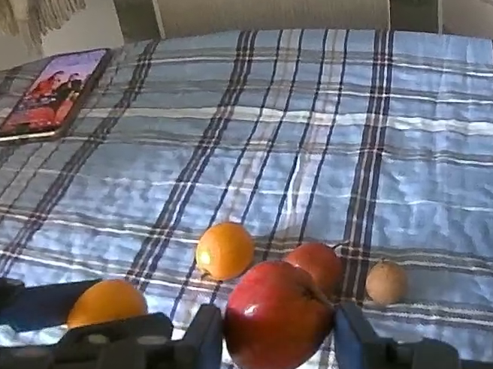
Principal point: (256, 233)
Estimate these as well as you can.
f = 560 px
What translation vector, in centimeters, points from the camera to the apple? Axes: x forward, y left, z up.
[13.5, -0.1, -3.7]
